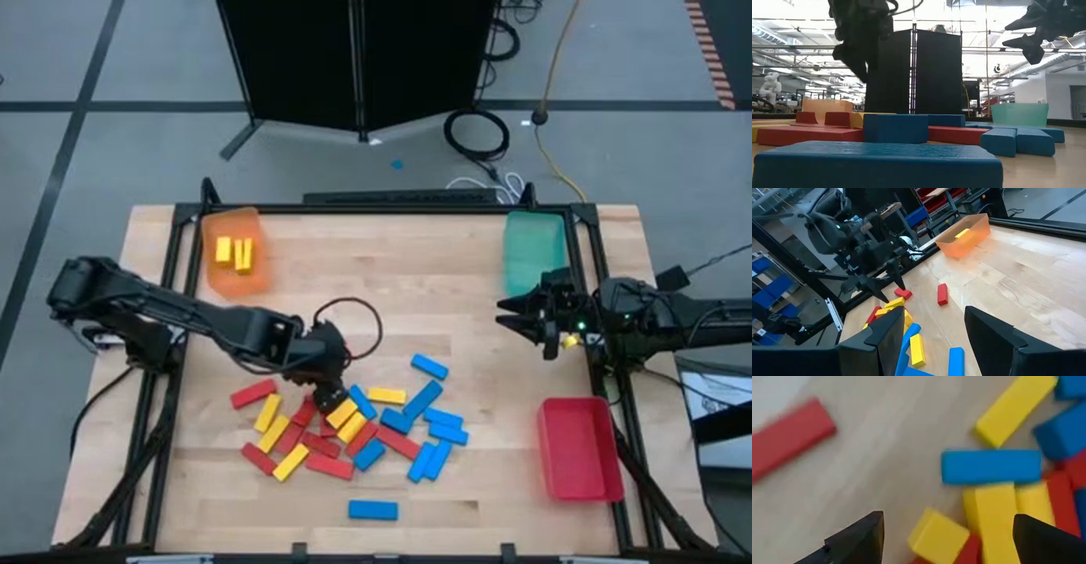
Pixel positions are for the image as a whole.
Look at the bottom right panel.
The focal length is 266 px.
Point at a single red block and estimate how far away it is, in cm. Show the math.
Position in the image: (773, 442)
Edge pixels: (765, 427), (785, 463)
Apparent size = √((785 − 765)² + (463 − 427)²) = 41 px
Physical size ≈ 2.6 cm
Depth = focal length × physical size ÷ apparent size = 266 × 2.6 ÷ 41 = 16.9 cm
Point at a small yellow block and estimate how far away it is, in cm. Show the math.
Position in the image: (940, 539)
Edge pixels: (916, 526), (960, 552)
Apparent size = √((960 − 916)² + (552 − 526)²) = 51 px
Physical size ≈ 3.4 cm
Depth = focal length × physical size ÷ apparent size = 266 × 3.4 ÷ 51 = 17.7 cm
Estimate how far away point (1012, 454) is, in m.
0.201
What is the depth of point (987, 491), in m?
0.182
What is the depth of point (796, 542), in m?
0.187
